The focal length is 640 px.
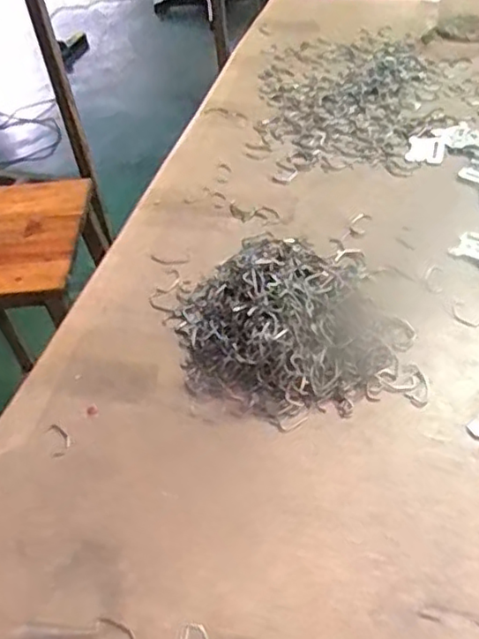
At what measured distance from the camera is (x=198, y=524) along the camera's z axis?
48.9 centimetres

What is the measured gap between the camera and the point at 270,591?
444 millimetres

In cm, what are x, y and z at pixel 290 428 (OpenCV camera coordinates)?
(4.3, 9.1, 53.8)

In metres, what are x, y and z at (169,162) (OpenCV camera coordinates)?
(-0.090, -0.202, 0.831)

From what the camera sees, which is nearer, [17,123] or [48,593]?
[48,593]

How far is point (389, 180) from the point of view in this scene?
2.545 feet

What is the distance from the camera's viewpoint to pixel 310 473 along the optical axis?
0.504 metres

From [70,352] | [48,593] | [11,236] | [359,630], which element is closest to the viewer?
[359,630]

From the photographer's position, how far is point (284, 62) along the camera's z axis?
1009mm

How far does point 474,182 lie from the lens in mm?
748

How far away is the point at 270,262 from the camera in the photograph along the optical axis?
0.571 m

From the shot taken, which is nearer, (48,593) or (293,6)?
(48,593)

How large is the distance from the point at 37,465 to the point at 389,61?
78.2 cm

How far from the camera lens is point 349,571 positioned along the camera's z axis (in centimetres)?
44.4

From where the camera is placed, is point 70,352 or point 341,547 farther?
point 70,352

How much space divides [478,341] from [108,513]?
13.94 inches

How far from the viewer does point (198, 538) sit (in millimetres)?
482

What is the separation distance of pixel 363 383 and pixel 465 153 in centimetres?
38.9

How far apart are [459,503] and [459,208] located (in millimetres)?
370

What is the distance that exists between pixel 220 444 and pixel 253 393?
5.2 cm

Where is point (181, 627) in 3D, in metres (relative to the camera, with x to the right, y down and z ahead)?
(-0.039, 0.207, 0.437)

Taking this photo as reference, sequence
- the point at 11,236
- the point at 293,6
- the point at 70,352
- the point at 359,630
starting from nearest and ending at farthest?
the point at 359,630 → the point at 70,352 → the point at 11,236 → the point at 293,6

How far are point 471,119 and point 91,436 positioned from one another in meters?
0.636
